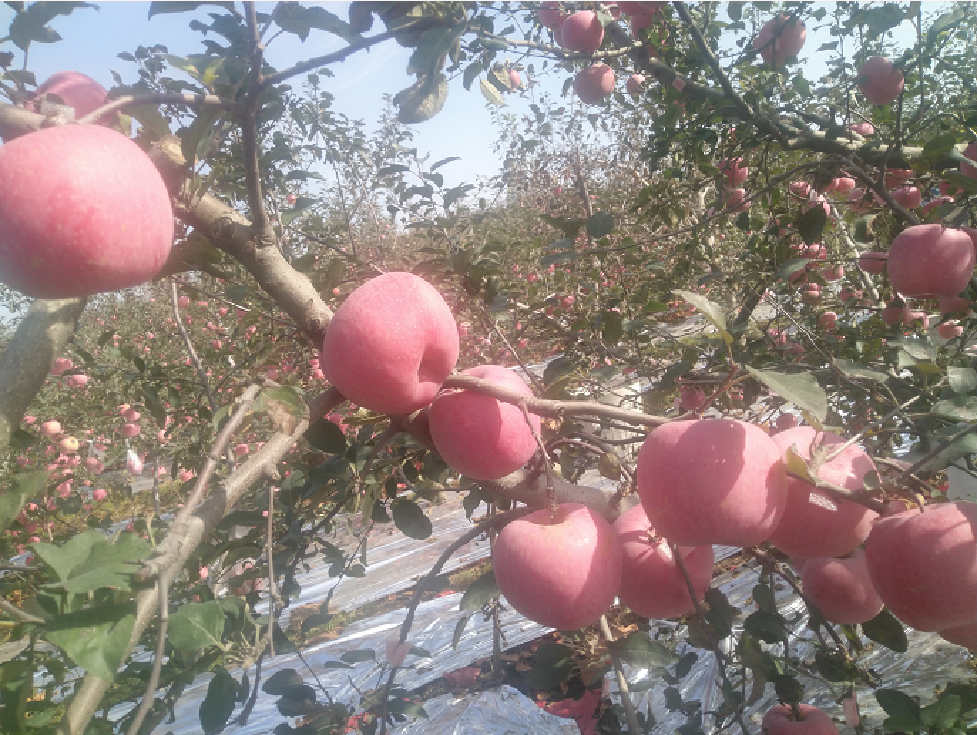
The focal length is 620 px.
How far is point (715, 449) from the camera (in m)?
0.378
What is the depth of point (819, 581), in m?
0.510
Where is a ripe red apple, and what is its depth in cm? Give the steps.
Pixel: (712, 482)
Opposite edges: (638, 467), (786, 497)
Apparent size = sqrt((786 - 638)^2 + (497 - 467)^2) = 151 px
True size: about 9.2 cm
Distance from the camera = focal length * true size / apparent size = 620 * 9.2 / 151 = 37.8 cm
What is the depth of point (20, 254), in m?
0.331
